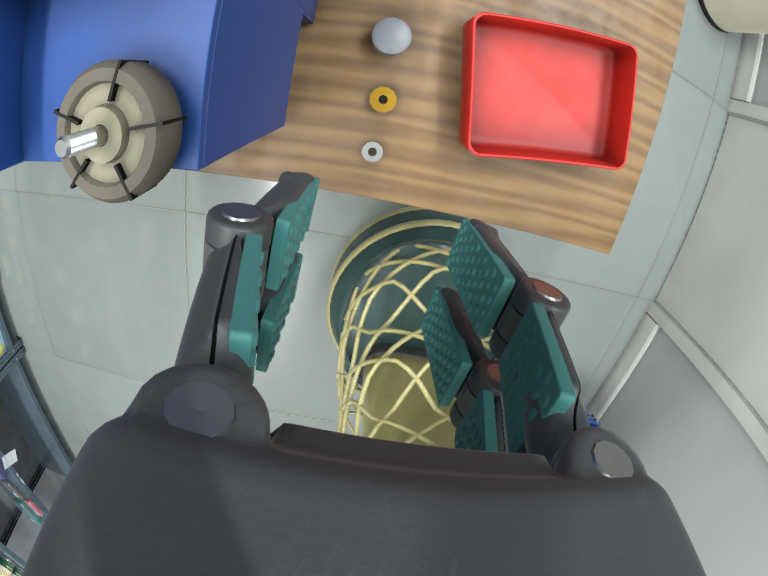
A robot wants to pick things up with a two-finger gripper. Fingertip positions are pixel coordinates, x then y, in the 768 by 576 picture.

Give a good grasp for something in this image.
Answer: [[361, 29], [419, 48]]

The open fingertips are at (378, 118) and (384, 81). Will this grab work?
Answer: Yes

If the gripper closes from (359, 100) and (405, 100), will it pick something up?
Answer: Yes

